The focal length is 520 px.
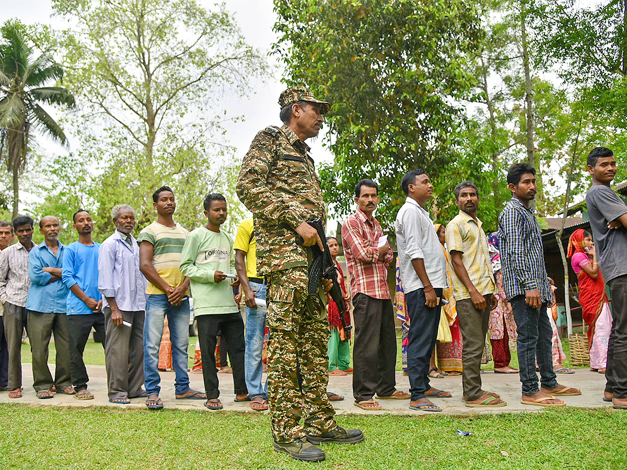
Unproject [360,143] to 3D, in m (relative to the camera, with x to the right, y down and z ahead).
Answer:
(1.13, -2.22, 12.55)

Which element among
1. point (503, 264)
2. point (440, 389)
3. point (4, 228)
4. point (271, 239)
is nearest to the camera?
point (271, 239)

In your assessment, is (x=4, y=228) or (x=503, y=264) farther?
(x=4, y=228)

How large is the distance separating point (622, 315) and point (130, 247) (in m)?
4.95

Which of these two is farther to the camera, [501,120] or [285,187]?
[501,120]

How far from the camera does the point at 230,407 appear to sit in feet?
16.5

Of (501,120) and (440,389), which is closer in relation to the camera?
(440,389)

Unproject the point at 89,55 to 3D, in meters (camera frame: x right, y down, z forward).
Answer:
(-9.39, -7.53, 21.70)

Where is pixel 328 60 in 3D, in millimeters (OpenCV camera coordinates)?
(350, -4101, 12203)

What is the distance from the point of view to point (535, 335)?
4504 millimetres

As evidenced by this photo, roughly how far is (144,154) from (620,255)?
65.5 feet

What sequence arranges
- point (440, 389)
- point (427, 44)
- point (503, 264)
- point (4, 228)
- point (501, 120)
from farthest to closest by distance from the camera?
point (501, 120) > point (427, 44) > point (4, 228) > point (440, 389) > point (503, 264)

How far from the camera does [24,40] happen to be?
81.1ft

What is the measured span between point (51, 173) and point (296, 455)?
83.7 feet

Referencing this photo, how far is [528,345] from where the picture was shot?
4.46m

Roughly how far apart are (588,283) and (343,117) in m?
7.18

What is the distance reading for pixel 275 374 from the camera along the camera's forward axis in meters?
3.47

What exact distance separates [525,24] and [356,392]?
39.6 ft

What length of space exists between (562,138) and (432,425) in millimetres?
10586

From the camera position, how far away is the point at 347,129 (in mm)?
12219

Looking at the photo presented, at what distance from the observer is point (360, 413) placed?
4.48m

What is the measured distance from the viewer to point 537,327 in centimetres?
455

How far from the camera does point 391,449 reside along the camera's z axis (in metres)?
3.42
